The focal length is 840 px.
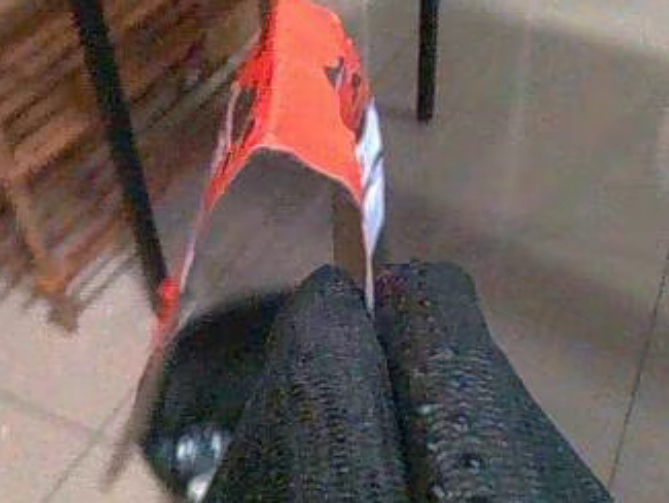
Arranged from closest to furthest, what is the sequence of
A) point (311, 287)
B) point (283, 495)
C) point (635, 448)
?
1. point (283, 495)
2. point (311, 287)
3. point (635, 448)

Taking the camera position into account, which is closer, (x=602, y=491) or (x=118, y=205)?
(x=602, y=491)

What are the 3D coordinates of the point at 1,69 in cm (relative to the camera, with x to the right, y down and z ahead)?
(-42.6, -23.3, 104.4)

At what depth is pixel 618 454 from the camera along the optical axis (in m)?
0.949

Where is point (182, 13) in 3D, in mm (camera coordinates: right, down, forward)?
(-226, -354, 1227)

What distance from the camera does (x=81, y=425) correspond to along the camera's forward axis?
99.3 cm

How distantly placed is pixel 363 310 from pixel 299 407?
0.065 ft

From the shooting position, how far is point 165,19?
1.204 m

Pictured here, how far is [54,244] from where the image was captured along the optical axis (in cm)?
111.0

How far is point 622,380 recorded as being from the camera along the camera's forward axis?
3.340 ft

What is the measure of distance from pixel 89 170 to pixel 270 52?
1180mm

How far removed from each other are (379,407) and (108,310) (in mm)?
1097

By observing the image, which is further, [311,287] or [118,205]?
[118,205]

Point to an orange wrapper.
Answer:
(289, 174)

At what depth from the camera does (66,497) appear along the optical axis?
3.061 ft

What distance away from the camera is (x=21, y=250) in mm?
1162

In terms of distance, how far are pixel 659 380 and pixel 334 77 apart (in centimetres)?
99.4

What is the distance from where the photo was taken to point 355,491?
61mm
